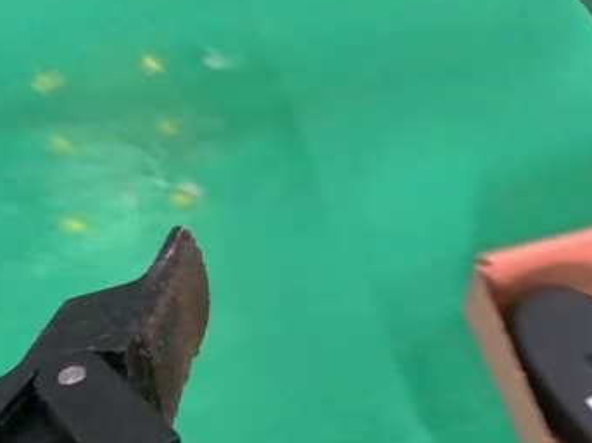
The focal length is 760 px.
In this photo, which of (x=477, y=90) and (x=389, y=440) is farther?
(x=477, y=90)

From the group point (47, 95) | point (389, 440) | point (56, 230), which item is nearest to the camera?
point (389, 440)

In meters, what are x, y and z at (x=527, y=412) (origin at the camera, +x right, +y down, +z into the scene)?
(0.113, 0.093, 0.355)

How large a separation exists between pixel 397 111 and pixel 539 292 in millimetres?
186

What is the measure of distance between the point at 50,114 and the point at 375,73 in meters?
0.215

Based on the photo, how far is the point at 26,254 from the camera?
430 mm

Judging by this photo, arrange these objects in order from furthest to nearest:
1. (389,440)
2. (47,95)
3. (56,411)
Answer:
(47,95) → (389,440) → (56,411)

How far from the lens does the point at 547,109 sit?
51.8 cm

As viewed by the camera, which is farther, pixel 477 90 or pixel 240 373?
pixel 477 90

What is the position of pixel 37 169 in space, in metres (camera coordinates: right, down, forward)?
(-0.150, -0.031, 0.466)

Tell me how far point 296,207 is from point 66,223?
129 mm

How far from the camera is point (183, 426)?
0.372 m

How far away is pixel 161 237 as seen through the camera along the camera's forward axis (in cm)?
43.8

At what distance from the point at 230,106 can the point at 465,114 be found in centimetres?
15.9

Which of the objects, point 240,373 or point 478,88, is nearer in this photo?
point 240,373

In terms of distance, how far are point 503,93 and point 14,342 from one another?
0.348 m

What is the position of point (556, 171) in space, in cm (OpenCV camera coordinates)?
(17.4, -3.3, 48.2)

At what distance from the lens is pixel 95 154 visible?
0.475m

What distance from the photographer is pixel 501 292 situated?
393 millimetres

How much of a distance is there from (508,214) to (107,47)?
0.965 feet

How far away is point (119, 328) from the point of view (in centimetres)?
11.7

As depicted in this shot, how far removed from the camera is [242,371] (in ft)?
1.278

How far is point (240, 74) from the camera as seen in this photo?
20.59 inches
